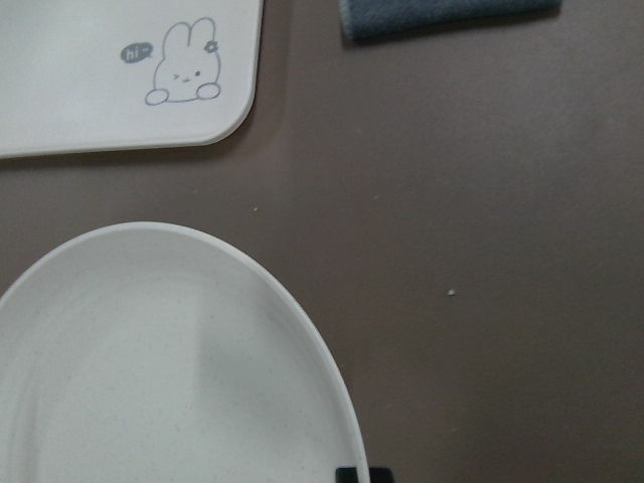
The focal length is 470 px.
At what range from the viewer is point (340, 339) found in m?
0.252

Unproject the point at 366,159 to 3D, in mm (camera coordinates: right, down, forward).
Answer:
(25, -46, 268)

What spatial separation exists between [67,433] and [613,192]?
0.275 meters

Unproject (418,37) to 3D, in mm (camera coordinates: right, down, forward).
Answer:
(56, -119, 273)

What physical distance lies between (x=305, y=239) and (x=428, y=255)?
70mm

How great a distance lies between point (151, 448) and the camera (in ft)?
0.630

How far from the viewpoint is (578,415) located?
21.1 cm

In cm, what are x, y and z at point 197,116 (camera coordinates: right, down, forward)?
(-8.3, -8.2, 30.8)

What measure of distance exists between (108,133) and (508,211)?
10.66 inches

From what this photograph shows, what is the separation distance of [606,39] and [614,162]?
0.220ft

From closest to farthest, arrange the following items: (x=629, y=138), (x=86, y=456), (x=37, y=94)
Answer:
(x=86, y=456) → (x=629, y=138) → (x=37, y=94)

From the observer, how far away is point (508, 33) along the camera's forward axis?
256mm

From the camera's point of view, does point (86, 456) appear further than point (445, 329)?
No

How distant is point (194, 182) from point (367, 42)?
13.9 centimetres

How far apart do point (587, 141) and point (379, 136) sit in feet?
0.348

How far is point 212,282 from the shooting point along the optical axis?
19.0 cm

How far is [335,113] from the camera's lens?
0.917 feet

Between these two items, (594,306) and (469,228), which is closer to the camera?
(594,306)

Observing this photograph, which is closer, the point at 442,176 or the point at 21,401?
the point at 21,401

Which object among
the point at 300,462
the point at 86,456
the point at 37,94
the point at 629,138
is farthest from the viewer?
the point at 37,94

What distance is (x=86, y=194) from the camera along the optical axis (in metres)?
0.329

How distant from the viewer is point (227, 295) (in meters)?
0.189

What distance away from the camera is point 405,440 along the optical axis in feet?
0.760
